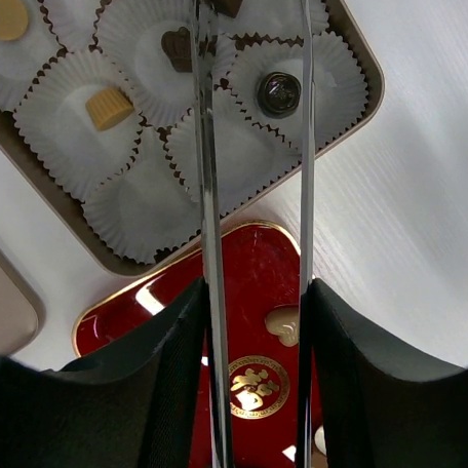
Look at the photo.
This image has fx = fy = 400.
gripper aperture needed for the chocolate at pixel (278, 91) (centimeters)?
Roughly 2.6 centimeters.
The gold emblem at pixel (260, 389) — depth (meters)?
The gold emblem at pixel (260, 389) sits about 0.307 meters away.
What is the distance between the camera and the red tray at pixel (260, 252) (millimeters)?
About 281 millimeters from the camera.
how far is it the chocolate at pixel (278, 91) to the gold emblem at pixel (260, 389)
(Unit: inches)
Approximately 8.4 inches.
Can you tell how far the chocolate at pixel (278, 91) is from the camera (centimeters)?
It's about 24.1 centimeters away.
